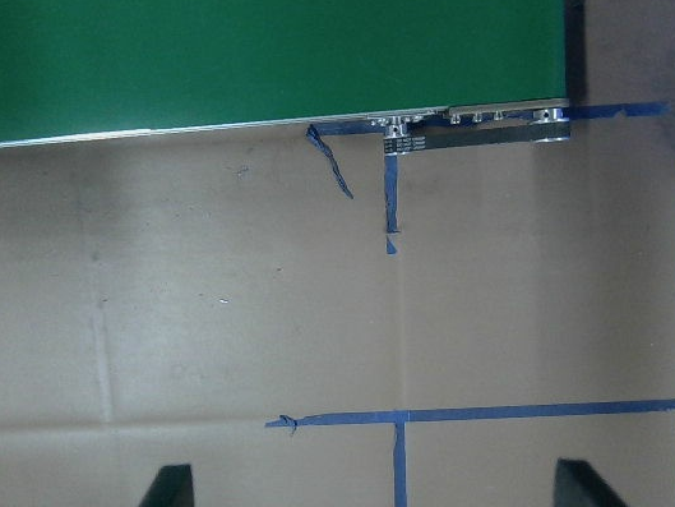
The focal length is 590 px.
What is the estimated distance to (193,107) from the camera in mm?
398

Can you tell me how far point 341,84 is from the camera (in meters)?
0.395

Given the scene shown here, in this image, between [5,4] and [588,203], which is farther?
[588,203]

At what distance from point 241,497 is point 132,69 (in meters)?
0.359

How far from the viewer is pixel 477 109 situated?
1.283ft

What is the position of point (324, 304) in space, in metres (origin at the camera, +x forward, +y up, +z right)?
(0.488, -0.042, -0.011)

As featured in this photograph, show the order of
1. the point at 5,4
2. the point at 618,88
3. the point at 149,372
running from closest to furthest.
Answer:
the point at 5,4 < the point at 618,88 < the point at 149,372

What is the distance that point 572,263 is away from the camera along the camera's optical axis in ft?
1.577

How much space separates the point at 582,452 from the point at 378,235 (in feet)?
0.830

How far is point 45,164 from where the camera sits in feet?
1.555

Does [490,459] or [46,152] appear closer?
[46,152]

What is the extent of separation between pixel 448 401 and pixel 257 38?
321 mm

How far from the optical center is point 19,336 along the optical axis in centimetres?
49.4

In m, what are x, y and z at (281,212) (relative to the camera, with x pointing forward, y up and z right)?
(0.478, 0.033, -0.045)

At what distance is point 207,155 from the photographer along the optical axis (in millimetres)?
472

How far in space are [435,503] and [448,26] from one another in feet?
1.257

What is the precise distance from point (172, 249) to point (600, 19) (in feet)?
1.237

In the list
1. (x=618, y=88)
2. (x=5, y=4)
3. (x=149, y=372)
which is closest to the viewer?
(x=5, y=4)

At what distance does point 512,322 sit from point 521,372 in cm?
4.3

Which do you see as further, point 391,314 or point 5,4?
point 391,314

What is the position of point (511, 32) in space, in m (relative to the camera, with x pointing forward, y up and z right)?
(0.389, 0.143, 0.112)

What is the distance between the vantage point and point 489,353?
49.2 centimetres

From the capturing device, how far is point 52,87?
39.8 centimetres
